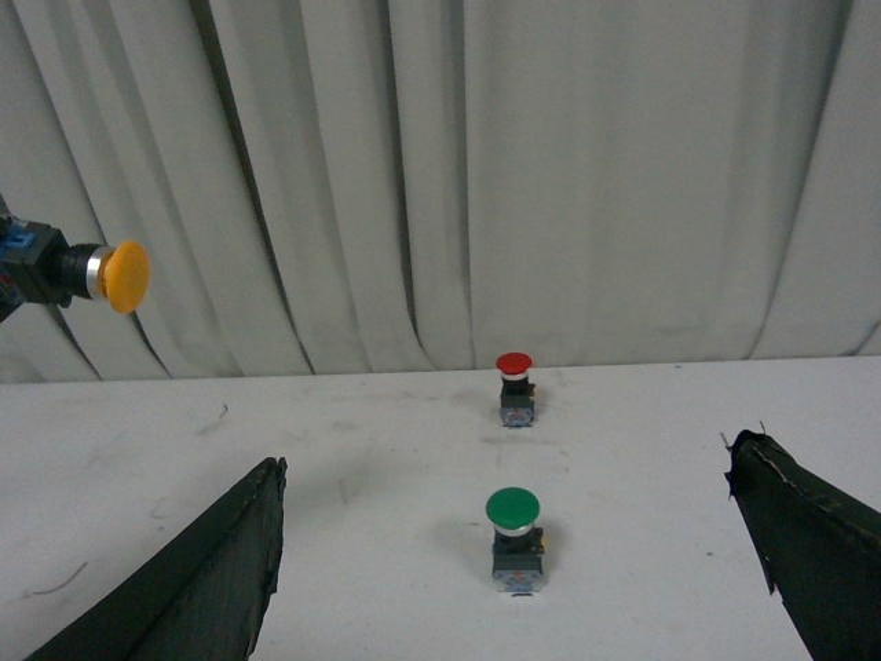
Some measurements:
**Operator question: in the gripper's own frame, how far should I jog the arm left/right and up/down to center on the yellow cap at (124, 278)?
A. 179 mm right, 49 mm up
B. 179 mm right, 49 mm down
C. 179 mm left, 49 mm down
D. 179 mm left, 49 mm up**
C. 179 mm left, 49 mm down

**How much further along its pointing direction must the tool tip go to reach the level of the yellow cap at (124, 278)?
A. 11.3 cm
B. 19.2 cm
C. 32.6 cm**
B. 19.2 cm

